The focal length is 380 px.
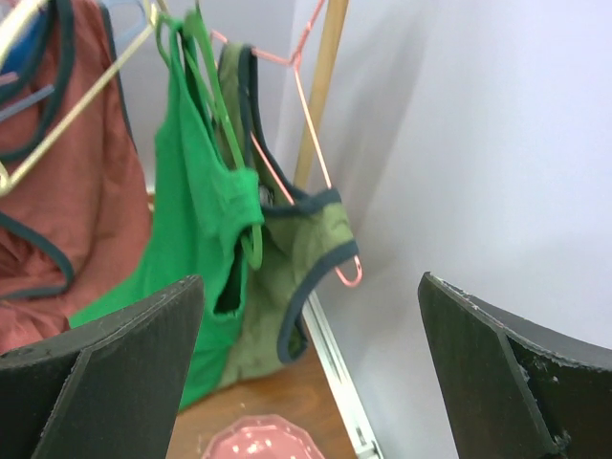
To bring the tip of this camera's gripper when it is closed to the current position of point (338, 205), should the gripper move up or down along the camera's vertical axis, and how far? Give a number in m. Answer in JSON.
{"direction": "up", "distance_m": 0.047}

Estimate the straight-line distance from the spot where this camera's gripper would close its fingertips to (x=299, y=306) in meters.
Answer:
0.327

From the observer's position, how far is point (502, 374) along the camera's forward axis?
0.083 m

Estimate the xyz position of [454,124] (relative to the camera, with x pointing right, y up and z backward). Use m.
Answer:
(0.141, 0.111, -0.374)

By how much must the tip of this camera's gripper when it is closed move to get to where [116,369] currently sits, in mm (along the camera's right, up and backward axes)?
(-43, -12, 66)

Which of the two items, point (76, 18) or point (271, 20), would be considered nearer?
point (76, 18)

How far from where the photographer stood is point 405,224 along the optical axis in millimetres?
474

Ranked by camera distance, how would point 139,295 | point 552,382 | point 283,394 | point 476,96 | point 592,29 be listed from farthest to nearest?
point 283,394, point 139,295, point 476,96, point 592,29, point 552,382

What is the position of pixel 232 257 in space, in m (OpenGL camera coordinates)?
(-0.082, -0.023, -0.384)

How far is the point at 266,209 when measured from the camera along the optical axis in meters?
0.427

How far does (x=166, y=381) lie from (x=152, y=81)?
69.6 cm

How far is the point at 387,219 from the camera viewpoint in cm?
50.7

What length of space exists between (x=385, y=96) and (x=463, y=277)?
237 mm

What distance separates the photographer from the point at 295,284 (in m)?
0.451

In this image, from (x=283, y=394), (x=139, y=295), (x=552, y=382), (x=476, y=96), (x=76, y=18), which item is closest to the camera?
(x=552, y=382)

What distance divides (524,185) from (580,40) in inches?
4.41

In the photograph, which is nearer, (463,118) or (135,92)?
(463,118)

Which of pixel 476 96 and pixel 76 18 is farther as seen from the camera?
pixel 76 18

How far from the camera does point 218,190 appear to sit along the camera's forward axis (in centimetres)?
35.5

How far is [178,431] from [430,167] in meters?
0.528

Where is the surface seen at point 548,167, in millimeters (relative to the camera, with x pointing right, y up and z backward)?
(189, 54, -300)

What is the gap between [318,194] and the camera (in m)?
0.368

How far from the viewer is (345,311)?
26.41 inches

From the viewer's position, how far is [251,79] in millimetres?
441

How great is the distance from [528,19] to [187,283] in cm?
32.4

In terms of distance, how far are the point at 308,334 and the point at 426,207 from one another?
381 millimetres

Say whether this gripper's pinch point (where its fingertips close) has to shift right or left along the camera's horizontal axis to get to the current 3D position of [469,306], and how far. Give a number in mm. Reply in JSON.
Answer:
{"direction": "right", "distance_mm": 44}
